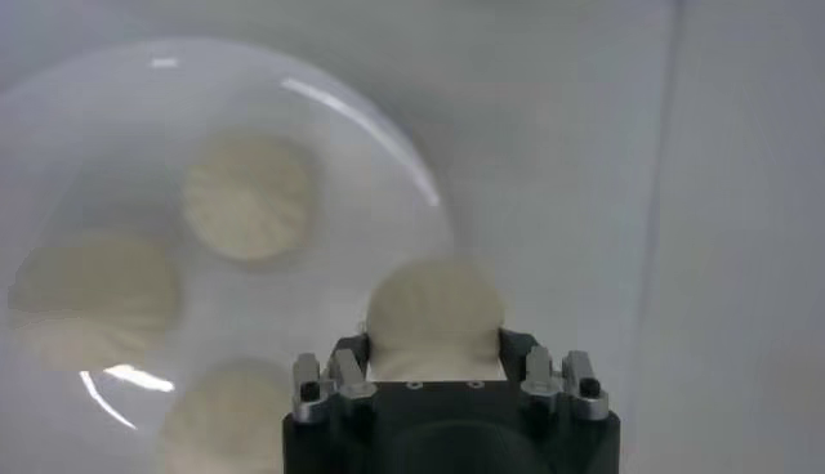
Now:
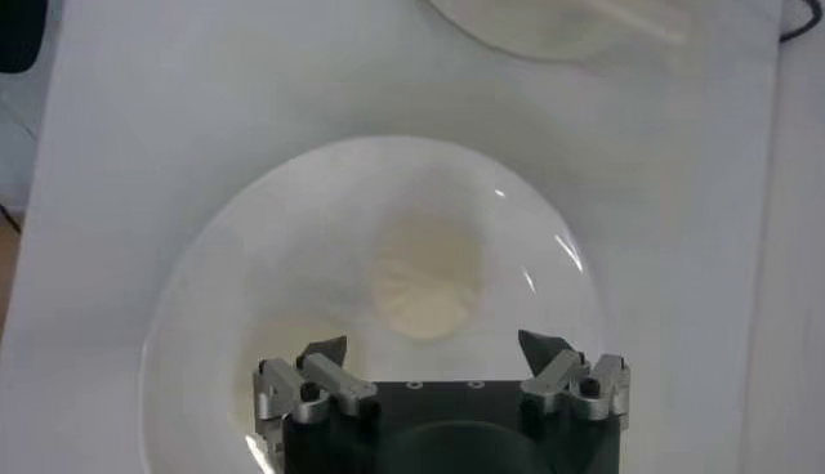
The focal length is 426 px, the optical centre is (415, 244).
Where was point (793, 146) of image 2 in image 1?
[686, 84]
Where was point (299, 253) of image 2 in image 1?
[102, 161]
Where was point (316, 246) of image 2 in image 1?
[123, 155]
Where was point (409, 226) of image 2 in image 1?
[234, 139]
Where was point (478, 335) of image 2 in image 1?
[319, 261]
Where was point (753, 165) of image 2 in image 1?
[645, 103]
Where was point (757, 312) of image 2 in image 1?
[647, 256]
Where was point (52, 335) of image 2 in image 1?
out of view
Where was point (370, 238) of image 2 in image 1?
[188, 151]
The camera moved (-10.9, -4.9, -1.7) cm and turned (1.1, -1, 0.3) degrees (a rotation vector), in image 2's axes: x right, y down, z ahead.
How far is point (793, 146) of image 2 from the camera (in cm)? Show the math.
Match in image 1: (686, 84)
Lens distortion: small
With the camera's turn undone = (686, 84) rotated by (-1.1, 1, -0.3) degrees = (694, 90)
Disparity in x = 694 - 793 = -99 px
Pixels from centre = 694 - 415 = 279 px
Depth = (focal length * move right - pixels from centre * move ahead) / disparity = (426 * (-10.9) - 279 * (-1.7)) / (-99) = (-4643.4 - (-474.3)) / (-99) = -4169.1 / (-99) = 42.1 cm
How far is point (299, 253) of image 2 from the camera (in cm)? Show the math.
Match in image 1: (102, 161)
Lens distortion: small
With the camera's turn undone = (102, 161) rotated by (-1.1, 1, -0.3) degrees = (114, 172)
Disparity in x = 114 - 299 = -185 px
Pixels from centre = 114 - 415 = -301 px
Depth = (focal length * move right - pixels from centre * move ahead) / disparity = (426 * (-10.9) - (-301) * (-1.7)) / (-185) = (-4643.4 - 511.7) / (-185) = -5155.1 / (-185) = 27.9 cm
